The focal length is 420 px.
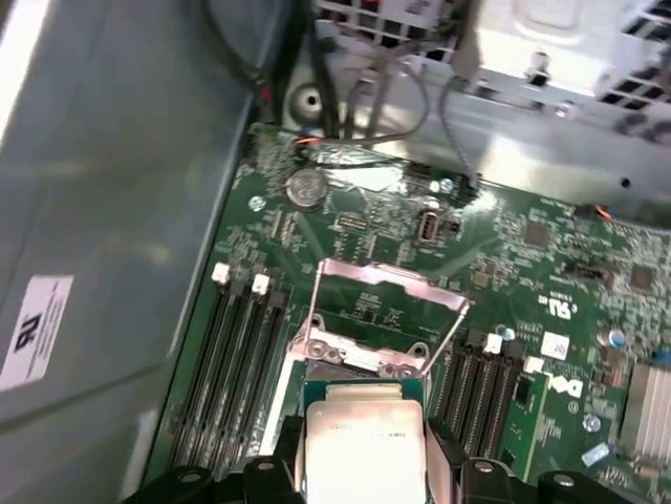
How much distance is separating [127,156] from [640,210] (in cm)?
25.8

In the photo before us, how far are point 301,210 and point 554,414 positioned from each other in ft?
0.55

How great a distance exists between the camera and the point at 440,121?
0.24 m

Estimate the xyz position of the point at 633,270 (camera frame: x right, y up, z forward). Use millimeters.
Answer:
(156, -7, 214)

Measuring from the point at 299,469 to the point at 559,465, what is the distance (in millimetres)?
152

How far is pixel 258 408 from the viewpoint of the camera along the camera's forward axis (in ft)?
0.69

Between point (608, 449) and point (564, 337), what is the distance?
2.34 inches

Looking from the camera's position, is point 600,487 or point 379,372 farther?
point 379,372

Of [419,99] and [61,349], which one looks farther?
[419,99]

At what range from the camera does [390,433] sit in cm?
14.9

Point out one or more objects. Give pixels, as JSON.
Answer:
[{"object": "cpu cover", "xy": [394, 280]}]

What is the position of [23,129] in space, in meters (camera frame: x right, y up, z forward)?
(-0.067, 0.028, 0.089)

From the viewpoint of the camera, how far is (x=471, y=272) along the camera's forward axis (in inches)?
8.52

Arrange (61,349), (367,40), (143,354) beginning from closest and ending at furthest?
(61,349), (143,354), (367,40)

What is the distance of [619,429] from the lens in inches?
8.17

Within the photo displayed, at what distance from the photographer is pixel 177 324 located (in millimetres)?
208

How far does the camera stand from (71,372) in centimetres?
12.9

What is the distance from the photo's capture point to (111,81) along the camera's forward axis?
0.11 meters
